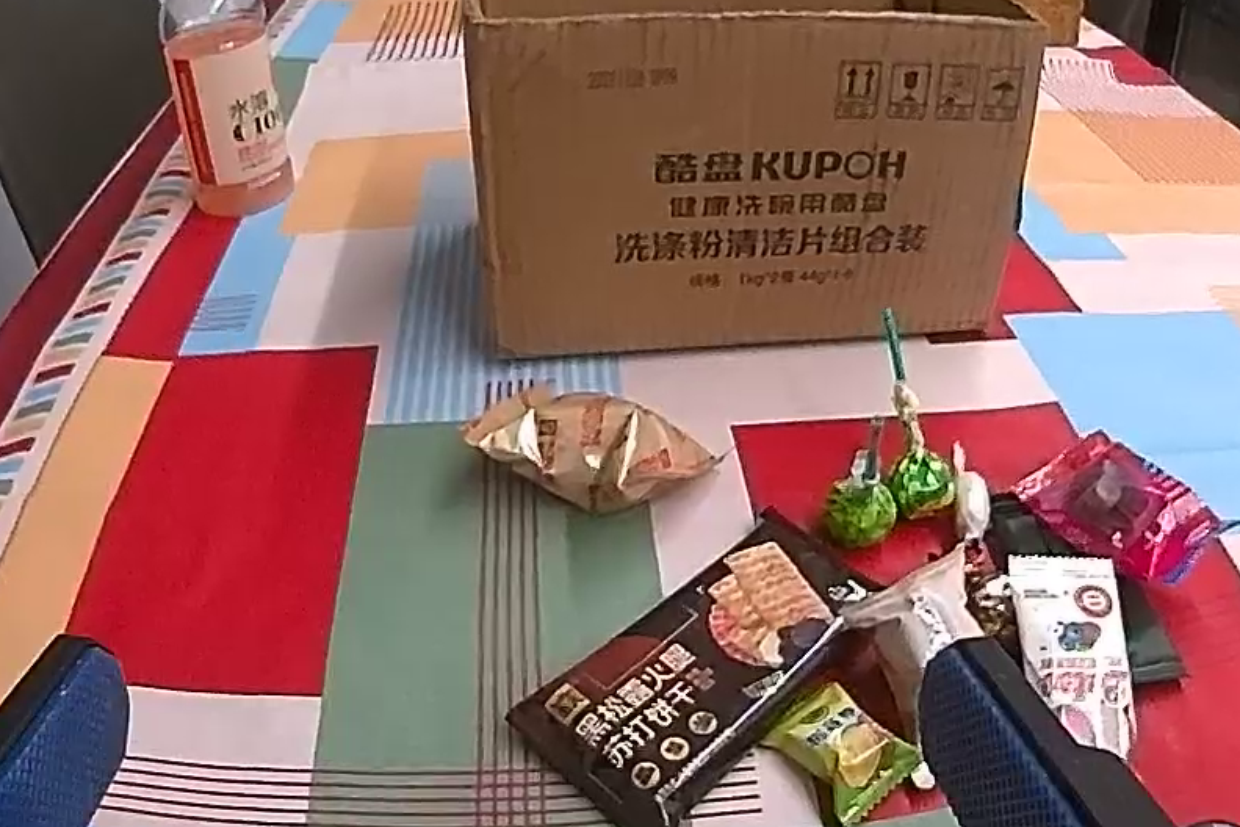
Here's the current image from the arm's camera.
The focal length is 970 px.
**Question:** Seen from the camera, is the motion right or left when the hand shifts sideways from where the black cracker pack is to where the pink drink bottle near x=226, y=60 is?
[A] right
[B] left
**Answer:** B

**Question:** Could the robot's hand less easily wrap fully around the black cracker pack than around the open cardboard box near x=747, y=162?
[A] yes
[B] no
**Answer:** B

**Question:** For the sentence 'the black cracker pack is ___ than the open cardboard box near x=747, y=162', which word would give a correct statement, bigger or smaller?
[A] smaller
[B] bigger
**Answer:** A

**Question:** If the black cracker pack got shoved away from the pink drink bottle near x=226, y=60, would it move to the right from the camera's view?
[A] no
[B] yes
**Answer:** B

